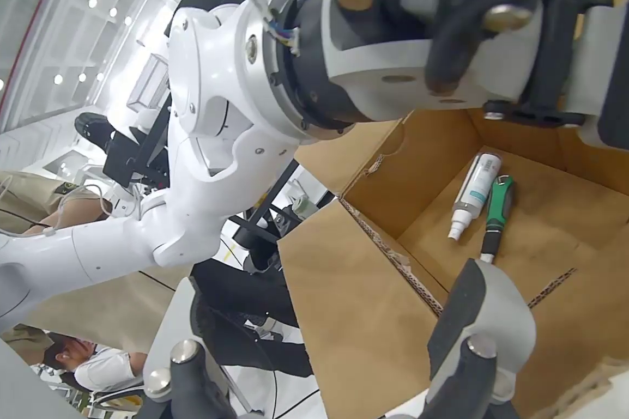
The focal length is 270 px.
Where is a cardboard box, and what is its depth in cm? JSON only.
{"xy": [371, 267], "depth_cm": 28.8}
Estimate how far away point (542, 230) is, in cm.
32.8
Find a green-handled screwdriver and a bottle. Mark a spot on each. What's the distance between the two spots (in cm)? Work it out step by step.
Green-handled screwdriver: pixel (502, 189), depth ≈ 36.6 cm
Bottle: pixel (470, 199), depth ≈ 38.2 cm
Difference in the image plane ≈ 4.0 cm
Depth difference = 38.2 - 36.6 = 1.6 cm
Total distance = sqrt(difference in the image plane^2 + depth difference^2) = sqrt(4.0^2 + 1.6^2) = 4.3 cm
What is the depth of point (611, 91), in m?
0.09
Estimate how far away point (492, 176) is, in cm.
38.3
